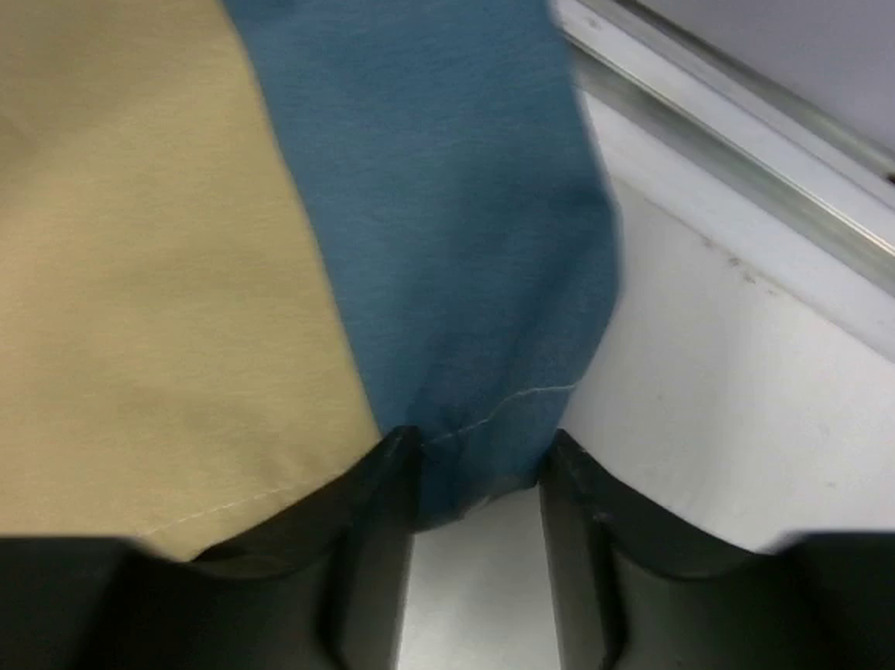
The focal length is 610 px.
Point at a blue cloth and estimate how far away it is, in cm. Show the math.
Position in the image: (423, 102)
Opposite edges: (323, 257), (592, 159)
Apparent span = sqrt((592 - 323)**2 + (257 - 159)**2) = 286 px
Real span ~ 7.1 cm
Distance from the camera = focal length * real span / apparent span = 610 * 7.1 / 286 = 15.1 cm
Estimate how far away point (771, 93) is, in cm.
16.5
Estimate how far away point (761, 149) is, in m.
0.156
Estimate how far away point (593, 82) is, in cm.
16.1
